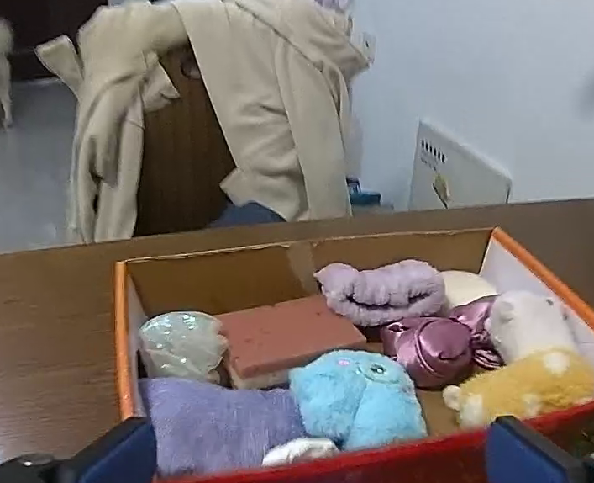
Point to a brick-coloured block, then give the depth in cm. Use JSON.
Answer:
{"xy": [296, 338], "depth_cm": 44.1}

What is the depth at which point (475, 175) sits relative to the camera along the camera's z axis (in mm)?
1396

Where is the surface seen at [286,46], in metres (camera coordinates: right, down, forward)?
(-0.022, -0.352, 1.099)

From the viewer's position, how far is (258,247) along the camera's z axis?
0.489m

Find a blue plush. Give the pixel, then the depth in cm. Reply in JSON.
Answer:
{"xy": [355, 397], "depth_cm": 38.3}

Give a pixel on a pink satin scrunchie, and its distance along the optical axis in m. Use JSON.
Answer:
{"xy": [430, 349], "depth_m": 0.428}

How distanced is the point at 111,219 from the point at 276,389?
744 millimetres

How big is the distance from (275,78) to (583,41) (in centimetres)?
56.6

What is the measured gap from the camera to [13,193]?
2561mm

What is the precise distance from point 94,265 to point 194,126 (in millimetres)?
573

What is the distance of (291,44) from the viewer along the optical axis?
3.601 feet

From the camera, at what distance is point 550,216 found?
74.1cm

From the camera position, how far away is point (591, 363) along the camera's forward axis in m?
0.413

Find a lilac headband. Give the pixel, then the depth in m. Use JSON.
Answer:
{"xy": [385, 288], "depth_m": 0.472}

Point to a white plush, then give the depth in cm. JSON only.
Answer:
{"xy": [533, 324], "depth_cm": 41.0}

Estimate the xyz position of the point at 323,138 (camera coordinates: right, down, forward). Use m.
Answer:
(0.048, -0.188, 1.138)

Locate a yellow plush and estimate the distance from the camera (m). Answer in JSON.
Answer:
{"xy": [528, 393], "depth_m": 0.366}

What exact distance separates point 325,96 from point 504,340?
2.600ft

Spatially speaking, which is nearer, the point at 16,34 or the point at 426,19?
the point at 426,19

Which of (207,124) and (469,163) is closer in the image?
(207,124)

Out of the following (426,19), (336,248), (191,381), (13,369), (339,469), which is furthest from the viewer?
(426,19)

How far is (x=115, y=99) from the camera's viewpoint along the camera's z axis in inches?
40.40

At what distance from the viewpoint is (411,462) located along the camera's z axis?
1.022ft
